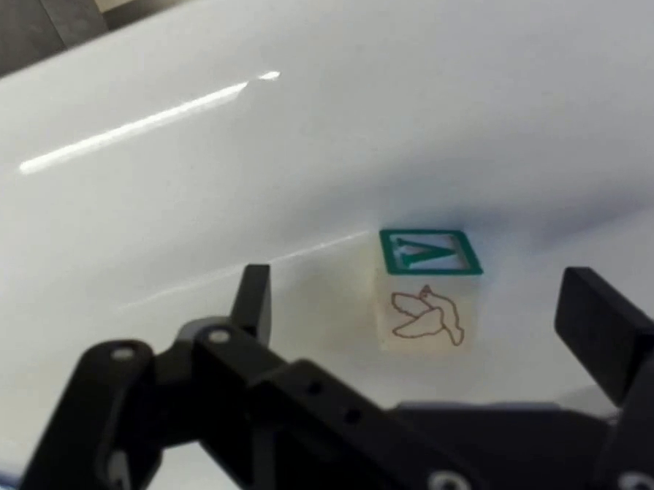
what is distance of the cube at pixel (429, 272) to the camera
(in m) 0.159 metres
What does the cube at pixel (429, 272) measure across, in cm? 3.1 centimetres
